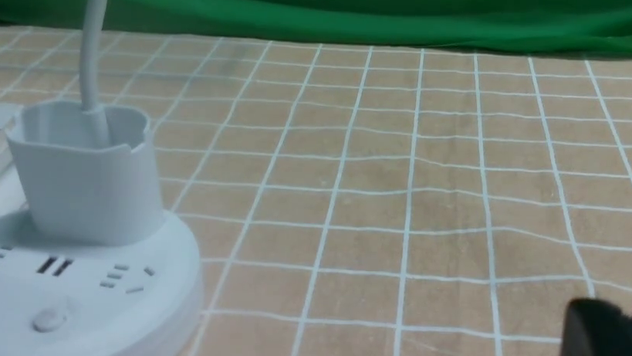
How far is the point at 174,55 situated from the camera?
0.664m

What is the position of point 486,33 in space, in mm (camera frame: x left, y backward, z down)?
(-165, -665, -140)

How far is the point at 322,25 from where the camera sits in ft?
2.254

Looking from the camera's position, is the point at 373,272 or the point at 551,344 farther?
the point at 373,272

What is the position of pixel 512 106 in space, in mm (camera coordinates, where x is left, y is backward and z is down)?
(-161, -566, -59)

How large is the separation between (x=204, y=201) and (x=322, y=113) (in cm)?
14.3

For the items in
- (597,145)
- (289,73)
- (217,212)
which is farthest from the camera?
(289,73)

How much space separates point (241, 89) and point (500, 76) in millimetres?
228

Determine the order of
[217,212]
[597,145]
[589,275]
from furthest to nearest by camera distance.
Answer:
[597,145], [217,212], [589,275]

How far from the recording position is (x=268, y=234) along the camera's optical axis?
42.8cm

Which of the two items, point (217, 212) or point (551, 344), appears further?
point (217, 212)

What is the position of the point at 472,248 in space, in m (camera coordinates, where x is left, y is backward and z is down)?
(-0.093, -0.411, 0.042)

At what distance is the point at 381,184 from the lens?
1.544ft

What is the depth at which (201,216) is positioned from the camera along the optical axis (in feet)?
1.463

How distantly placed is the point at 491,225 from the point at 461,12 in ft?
1.021

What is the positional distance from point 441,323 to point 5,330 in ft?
0.672

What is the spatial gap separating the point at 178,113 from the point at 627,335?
0.503 m

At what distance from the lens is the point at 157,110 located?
57.2 cm

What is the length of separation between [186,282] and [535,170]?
260mm

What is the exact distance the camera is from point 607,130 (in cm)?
52.7

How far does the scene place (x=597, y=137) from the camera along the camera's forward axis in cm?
51.8

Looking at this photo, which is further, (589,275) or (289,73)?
(289,73)

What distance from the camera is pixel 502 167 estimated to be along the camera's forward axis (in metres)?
0.486
